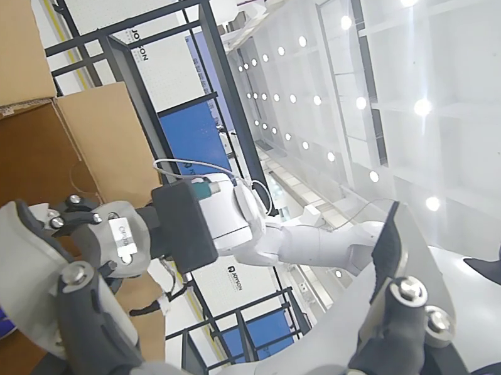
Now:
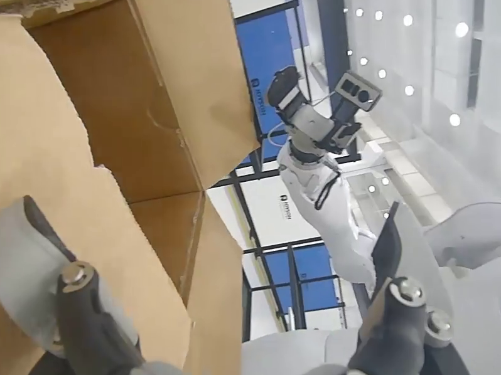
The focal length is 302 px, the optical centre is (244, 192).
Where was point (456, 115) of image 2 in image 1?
[374, 172]
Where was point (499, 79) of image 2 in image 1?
[400, 138]
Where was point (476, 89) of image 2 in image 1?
[384, 148]
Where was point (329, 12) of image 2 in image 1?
[232, 101]
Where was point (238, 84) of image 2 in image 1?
[146, 159]
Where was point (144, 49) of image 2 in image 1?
[66, 139]
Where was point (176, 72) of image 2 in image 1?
[93, 153]
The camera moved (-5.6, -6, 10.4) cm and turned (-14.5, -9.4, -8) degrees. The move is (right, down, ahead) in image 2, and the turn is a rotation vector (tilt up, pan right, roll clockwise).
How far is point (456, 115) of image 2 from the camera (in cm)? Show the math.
Match in image 1: (374, 172)
Lens distortion: too large to triangulate
Estimated depth: about 525.9 cm
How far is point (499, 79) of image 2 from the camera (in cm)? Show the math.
Match in image 1: (400, 138)
Lens distortion: too large to triangulate
Estimated depth: about 442.9 cm
